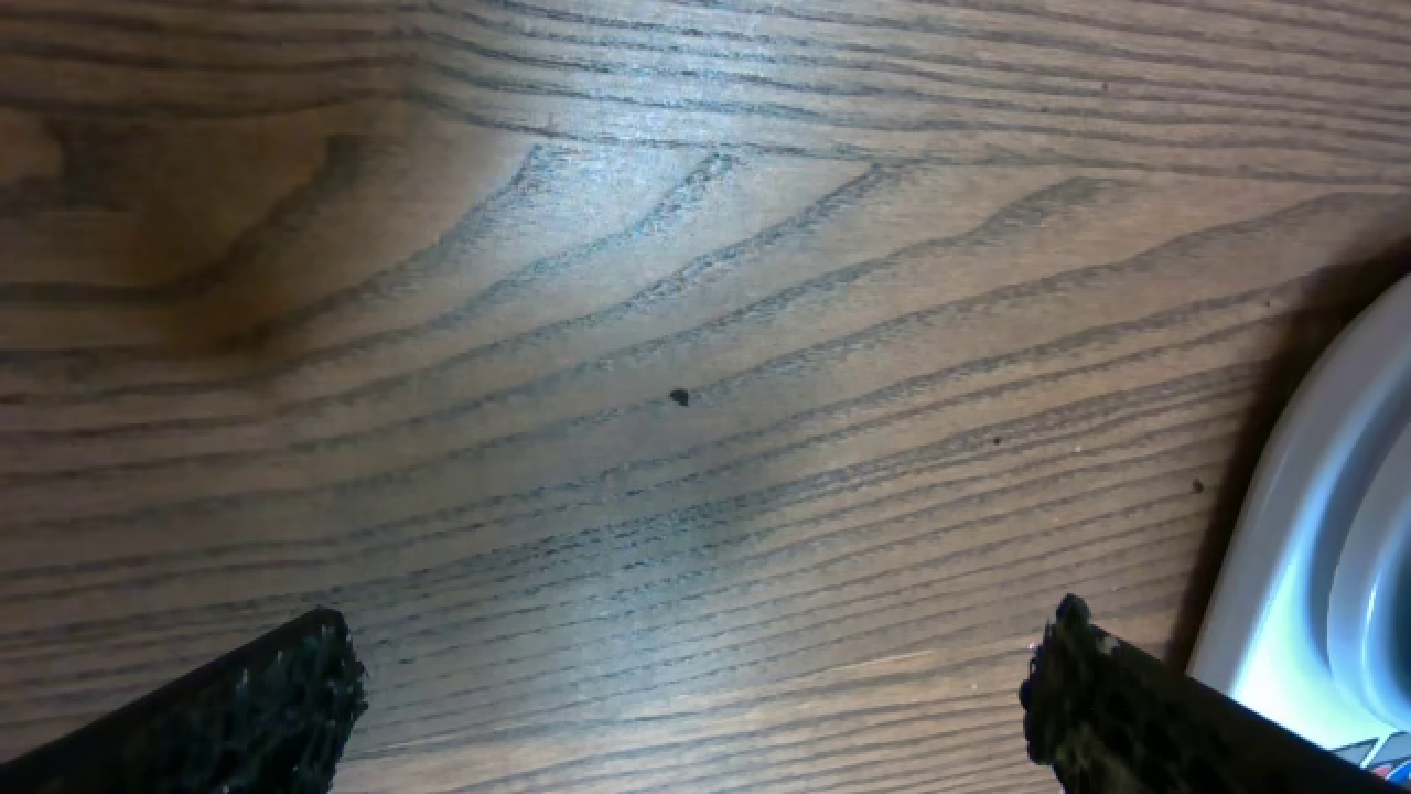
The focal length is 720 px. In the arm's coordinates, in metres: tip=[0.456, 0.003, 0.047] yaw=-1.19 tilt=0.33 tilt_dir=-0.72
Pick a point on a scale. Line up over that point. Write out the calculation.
Scale: at (1306, 631)
Spot straight below the gripper: (625, 486)
Gap right in the image ≈ 0.189 m
Gap up in the image ≈ -0.060 m
Image right, in the arm's axes = (cos(yaw), sin(yaw)) = (cos(-1.19), sin(-1.19)) = (0.372, -0.928)
Image up, in the arm's axes = (-sin(yaw), cos(yaw)) = (0.928, 0.372)
Move = gap right × image right + gap up × image up = 0.189 × (0.372, -0.928) + (-0.060) × (0.928, 0.372) = (0.015, -0.198) m
Target = tip + move = (0.456, 0.003) + (0.015, -0.198) = (0.471, -0.195) m
Length of the move = √(0.015² + (-0.198)²) = 0.199 m
Lined up to begin with (within 0.02 m)? 0.199 ≥ 0.02, so no
